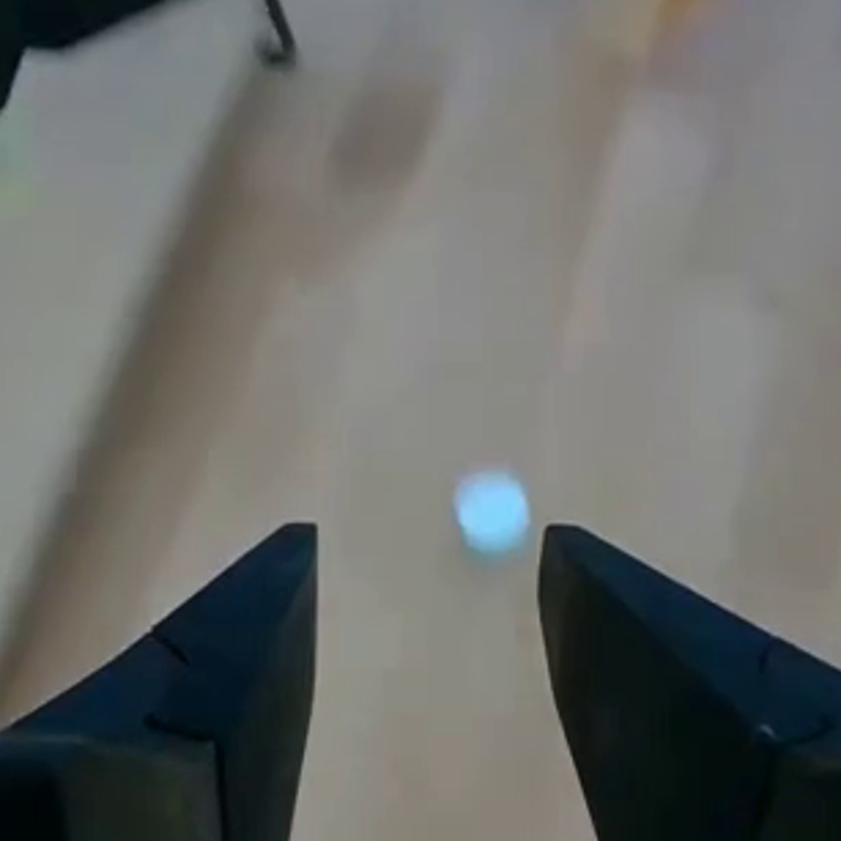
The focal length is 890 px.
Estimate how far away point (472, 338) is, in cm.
42.6
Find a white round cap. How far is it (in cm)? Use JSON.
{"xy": [488, 494], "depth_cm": 34.1}
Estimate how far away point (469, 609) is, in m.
0.388
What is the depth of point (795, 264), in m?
0.419
